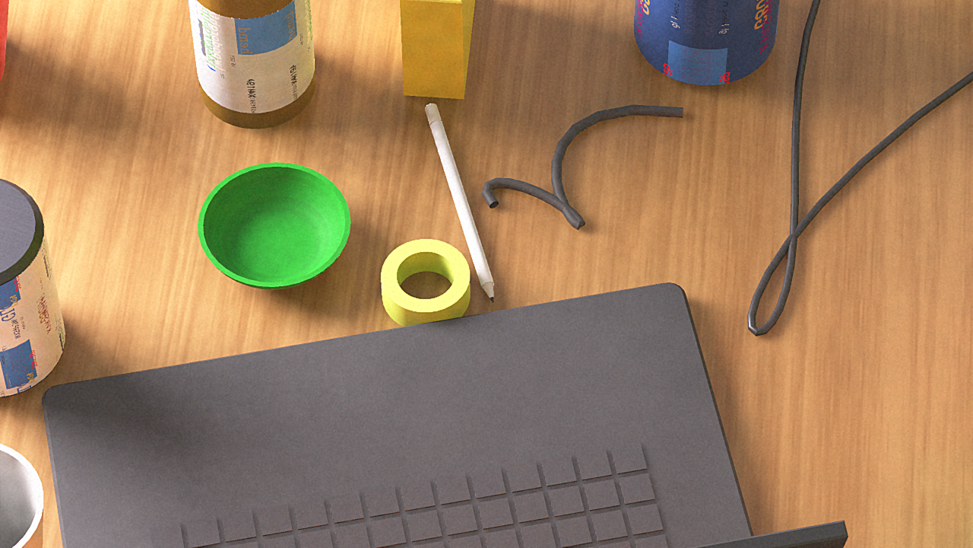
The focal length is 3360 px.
Prompt: Has the pen seen at (460, 199) got more than 1 m of space between it and the camera? Write 1 for yes and 0 for no.
Response: 1

Prompt: distance from pixel (479, 371) to the pen seen at (460, 199)?
Response: 0.12 m.

Prompt: Is pixel (602, 111) less than 4 m out from the lens? Write 1 for yes and 0 for no.
Response: 1

Prompt: what depth is the bowl seen at (274, 225) at
Response: 1.88 m.

Prompt: What distance is there between the bowl seen at (274, 225) and pixel (202, 204)?
Response: 0.04 m.

Prompt: Depth estimate for pixel (380, 178), please.
Response: 1.90 m.

